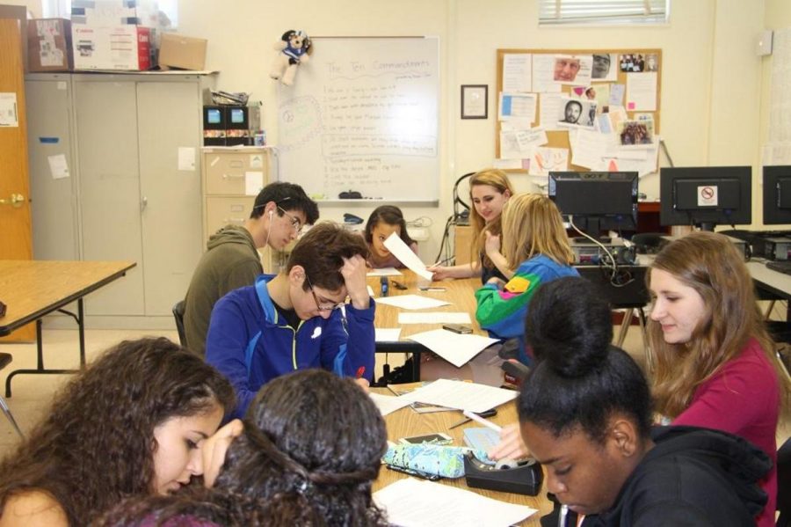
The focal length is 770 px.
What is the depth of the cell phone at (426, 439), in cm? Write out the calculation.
Edges: (399, 439), (453, 439)
Actual size across the line of sight ≈ 13.4 cm
Size in the image = 453 - 399 = 54 px
Distance = focal length · actual size / size in the image = 770 · 13.4 / 54 = 191.1 cm
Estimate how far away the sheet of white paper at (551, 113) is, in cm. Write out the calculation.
Edges: (551, 92), (551, 130)
Actual size across the line of sight ≈ 29.7 cm
Size in the image = 130 - 92 = 38 px
Distance = focal length · actual size / size in the image = 770 · 29.7 / 38 = 601.8 cm
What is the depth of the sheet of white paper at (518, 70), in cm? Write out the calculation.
Edges: (517, 53), (517, 92)
Actual size across the line of sight ≈ 30.7 cm
Size in the image = 92 - 53 = 39 px
Distance = focal length · actual size / size in the image = 770 · 30.7 / 39 = 606.1 cm
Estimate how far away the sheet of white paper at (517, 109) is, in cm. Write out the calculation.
Edges: (498, 107), (536, 107)
Actual size across the line of sight ≈ 30.2 cm
Size in the image = 536 - 498 = 38 px
Distance = focal length · actual size / size in the image = 770 · 30.2 / 38 = 611.9 cm
